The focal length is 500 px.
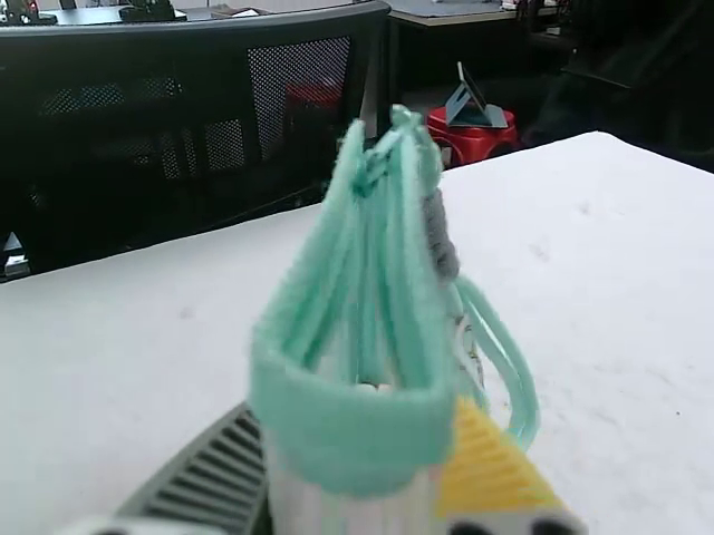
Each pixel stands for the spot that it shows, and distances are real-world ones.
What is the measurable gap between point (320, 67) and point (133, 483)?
537mm

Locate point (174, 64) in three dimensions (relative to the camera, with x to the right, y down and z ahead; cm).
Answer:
(-20.0, -22.3, 54.9)

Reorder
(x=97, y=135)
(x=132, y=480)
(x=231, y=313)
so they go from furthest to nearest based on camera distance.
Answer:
(x=97, y=135), (x=231, y=313), (x=132, y=480)

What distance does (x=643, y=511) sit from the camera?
272 mm

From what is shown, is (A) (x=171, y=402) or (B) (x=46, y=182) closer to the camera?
(A) (x=171, y=402)

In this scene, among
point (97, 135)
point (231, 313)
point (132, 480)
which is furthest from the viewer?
point (97, 135)

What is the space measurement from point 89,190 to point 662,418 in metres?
0.62

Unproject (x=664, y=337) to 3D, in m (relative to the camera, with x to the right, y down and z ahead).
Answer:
(0.237, 0.053, 0.393)

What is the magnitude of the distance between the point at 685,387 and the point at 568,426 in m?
0.10

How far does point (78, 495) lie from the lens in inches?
10.89

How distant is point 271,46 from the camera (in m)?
0.60

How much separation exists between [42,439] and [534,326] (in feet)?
1.14

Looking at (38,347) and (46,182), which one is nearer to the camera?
(38,347)

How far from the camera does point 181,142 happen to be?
2.042 ft

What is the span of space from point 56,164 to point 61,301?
22.7 centimetres

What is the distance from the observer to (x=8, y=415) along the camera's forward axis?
0.32m

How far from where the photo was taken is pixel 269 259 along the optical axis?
0.45 metres

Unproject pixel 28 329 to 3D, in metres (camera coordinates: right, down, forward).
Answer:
(-0.254, 0.046, 0.389)

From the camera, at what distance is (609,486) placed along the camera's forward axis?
284mm

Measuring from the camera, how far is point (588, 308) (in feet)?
1.37

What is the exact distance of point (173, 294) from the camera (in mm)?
414

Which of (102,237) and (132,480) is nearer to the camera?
(132,480)

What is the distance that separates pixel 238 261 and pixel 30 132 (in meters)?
0.28
